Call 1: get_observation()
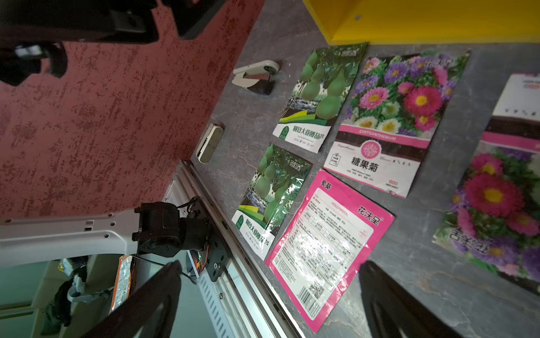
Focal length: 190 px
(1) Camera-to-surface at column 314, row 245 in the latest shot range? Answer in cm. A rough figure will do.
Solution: The surface at column 314, row 245 in the latest shot sits about 27 cm away.
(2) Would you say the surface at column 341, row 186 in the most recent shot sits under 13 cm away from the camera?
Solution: No
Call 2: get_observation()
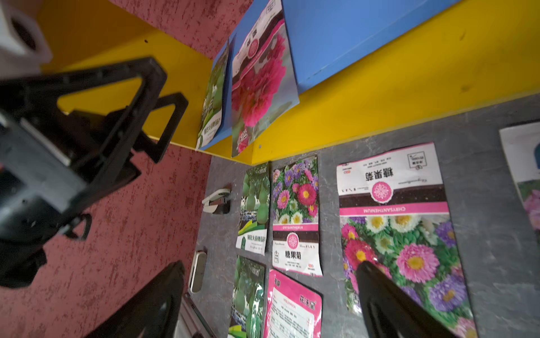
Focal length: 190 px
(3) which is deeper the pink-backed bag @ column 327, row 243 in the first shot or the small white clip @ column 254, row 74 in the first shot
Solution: The small white clip is deeper.
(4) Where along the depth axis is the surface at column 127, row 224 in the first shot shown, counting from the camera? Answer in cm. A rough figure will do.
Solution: Maybe 32 cm.
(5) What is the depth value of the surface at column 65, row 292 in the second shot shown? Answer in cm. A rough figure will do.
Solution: 52 cm from the camera.
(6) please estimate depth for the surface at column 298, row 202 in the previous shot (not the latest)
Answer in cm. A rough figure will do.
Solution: Close to 31 cm.
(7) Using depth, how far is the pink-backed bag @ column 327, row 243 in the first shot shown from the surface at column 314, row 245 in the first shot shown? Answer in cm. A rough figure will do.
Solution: roughly 2 cm
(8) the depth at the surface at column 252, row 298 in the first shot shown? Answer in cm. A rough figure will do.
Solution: Approximately 32 cm.
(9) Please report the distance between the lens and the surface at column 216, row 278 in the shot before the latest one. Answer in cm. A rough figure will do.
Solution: I'd estimate 38 cm.
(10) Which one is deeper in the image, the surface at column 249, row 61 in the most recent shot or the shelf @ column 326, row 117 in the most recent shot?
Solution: The shelf @ column 326, row 117 in the most recent shot is farther.
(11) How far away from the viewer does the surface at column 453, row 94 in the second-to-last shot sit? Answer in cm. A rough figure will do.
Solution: It's about 21 cm away.
